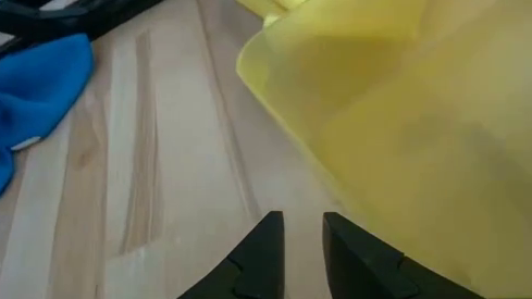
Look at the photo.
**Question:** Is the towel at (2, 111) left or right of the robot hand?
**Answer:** left

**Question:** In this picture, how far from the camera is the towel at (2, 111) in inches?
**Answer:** about 13.0 in

